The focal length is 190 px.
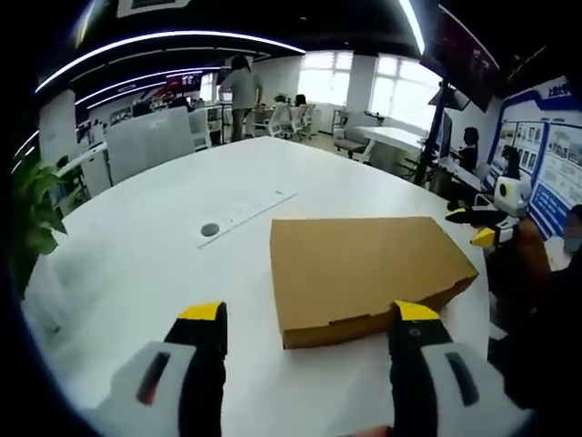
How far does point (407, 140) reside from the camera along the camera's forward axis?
2057mm

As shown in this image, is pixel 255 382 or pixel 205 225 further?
pixel 205 225

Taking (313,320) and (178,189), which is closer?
(313,320)

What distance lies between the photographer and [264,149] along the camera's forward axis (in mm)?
831

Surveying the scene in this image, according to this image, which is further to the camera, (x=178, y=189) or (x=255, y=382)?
(x=178, y=189)

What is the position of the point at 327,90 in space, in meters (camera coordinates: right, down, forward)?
(0.690, -3.742, 4.512)

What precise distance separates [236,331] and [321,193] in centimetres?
41.9

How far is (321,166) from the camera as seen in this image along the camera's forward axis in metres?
0.72

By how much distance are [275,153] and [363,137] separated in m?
2.24

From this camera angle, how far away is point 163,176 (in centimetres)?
55.3

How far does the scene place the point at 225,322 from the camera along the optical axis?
0.311 ft

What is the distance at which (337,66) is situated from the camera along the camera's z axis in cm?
399.0

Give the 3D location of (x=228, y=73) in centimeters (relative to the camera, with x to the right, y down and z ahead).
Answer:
(-127.9, -253.3, 235.0)

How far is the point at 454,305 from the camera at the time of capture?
25.8cm

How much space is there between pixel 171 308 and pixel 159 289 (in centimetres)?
4.7

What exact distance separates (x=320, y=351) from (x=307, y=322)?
3.80 inches

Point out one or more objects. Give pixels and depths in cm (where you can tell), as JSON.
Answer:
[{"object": "person", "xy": [241, 92]}, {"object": "round grey cap", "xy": [210, 230], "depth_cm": 36.4}, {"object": "long pale strip", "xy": [250, 218], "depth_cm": 41.2}, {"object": "white table", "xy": [136, 264]}, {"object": "brown cardboard shoe box", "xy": [364, 269], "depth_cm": 20.6}]

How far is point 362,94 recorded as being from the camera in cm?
410.1
